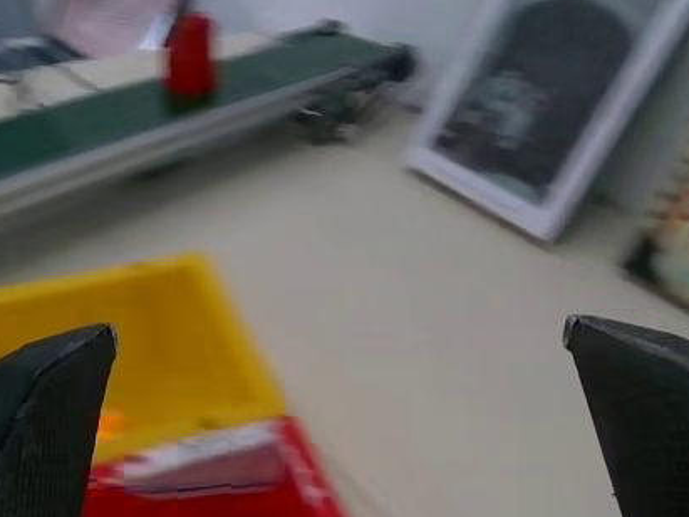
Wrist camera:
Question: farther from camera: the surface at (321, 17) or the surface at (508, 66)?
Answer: The surface at (321, 17).

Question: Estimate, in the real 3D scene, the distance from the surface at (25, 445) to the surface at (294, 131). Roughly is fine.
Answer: 25in.

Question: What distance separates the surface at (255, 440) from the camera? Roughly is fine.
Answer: 10in.

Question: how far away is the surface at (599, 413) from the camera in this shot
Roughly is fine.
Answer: 4in.

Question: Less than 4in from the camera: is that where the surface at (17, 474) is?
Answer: Yes.

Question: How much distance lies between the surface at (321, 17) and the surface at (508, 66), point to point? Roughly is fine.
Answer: 12in.

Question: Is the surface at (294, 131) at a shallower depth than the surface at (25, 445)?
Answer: No.

